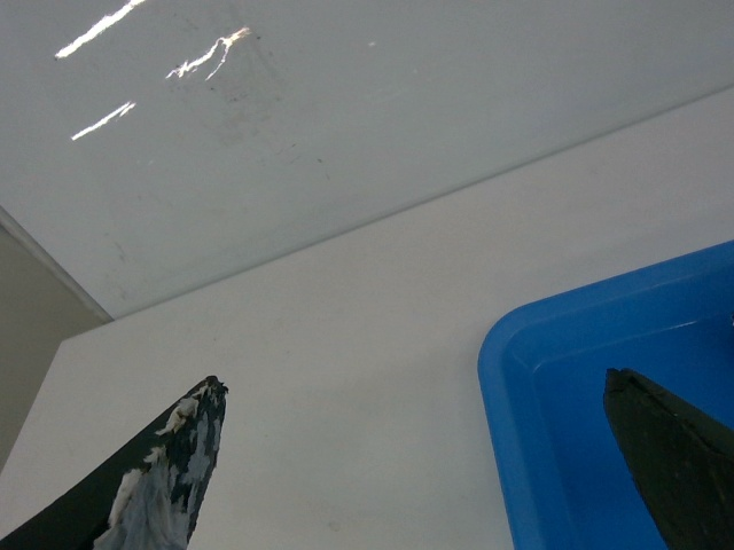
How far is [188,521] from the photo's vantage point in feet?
0.273

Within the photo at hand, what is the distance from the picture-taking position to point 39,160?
42.9cm

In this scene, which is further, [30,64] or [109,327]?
[109,327]

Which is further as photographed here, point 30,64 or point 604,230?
point 30,64

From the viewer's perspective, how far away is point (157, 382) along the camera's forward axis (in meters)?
0.426

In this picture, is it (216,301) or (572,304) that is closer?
(572,304)

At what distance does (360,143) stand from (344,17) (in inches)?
3.68

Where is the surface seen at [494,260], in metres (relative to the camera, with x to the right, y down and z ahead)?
(0.083, -0.018, 0.322)

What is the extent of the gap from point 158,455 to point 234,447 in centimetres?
29.0

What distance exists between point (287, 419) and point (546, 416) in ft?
0.581

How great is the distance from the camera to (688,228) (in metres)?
0.269

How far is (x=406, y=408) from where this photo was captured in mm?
289

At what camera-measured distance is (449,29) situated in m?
0.326

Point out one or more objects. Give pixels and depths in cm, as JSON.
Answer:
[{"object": "white bench", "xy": [344, 344], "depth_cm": 34.5}]

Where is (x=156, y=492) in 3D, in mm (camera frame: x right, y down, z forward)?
(-34, 32, 72)

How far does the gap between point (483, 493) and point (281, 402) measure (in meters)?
0.162

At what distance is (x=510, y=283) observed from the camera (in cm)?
30.4

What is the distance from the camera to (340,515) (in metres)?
0.271
